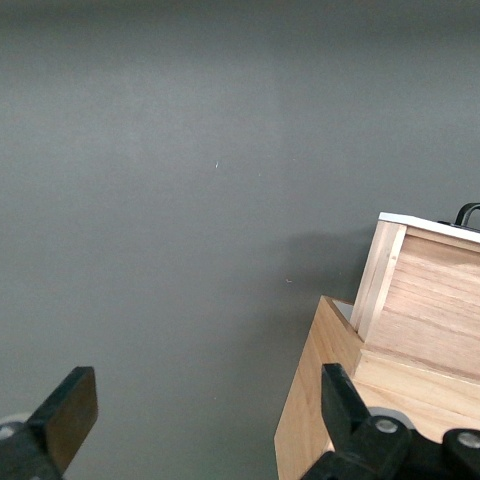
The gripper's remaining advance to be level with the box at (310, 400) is 32.4 cm.
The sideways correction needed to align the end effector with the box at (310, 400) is 10.8 cm right.
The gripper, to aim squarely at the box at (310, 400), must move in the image down.
